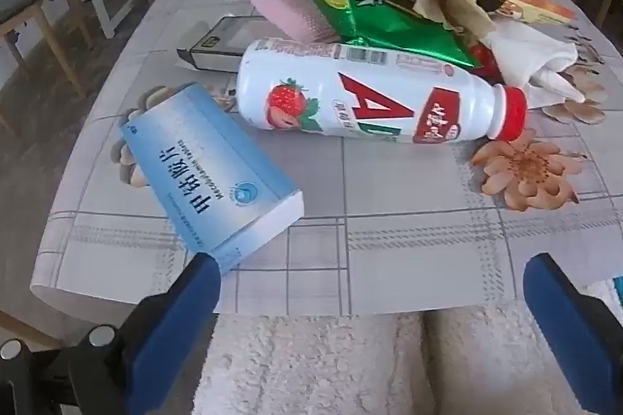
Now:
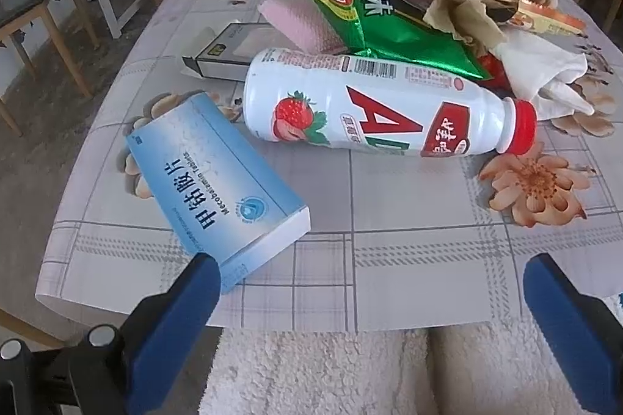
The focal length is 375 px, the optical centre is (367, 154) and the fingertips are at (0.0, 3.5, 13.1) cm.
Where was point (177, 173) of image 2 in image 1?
[172, 160]
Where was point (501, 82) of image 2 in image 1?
[491, 70]
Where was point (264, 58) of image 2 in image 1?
[258, 47]
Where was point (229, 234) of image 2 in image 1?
[223, 218]
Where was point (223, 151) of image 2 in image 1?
[217, 138]
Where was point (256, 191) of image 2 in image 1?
[250, 176]
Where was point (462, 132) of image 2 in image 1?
[453, 117]
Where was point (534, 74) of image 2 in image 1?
[524, 61]
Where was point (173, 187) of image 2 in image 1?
[167, 173]
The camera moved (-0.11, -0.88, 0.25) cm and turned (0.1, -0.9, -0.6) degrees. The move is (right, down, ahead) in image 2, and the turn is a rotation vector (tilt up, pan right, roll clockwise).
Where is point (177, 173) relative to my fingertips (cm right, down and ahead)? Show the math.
Same point in image 1: (172, 160)
Lens distortion: too large to triangulate
Depth: about 21.1 cm
Right of the camera: about -11.8 cm
Down from the camera: about 1.2 cm
Offset = (right, down, depth) - fingertips = (-11.8, 1.2, 21.1) - (0.0, 3.5, 13.1) = (-11.8, -2.3, 8.0) cm
Between the fingers? no
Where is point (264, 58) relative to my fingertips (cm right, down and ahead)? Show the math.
Same point in image 1: (258, 47)
Lens distortion: too large to triangulate
Depth: about 23.1 cm
Right of the camera: about -6.6 cm
Down from the camera: about -6.3 cm
Offset = (right, down, depth) - fingertips = (-6.6, -6.3, 23.1) - (0.0, 3.5, 13.1) = (-6.6, -9.8, 10.0) cm
Between the fingers? no
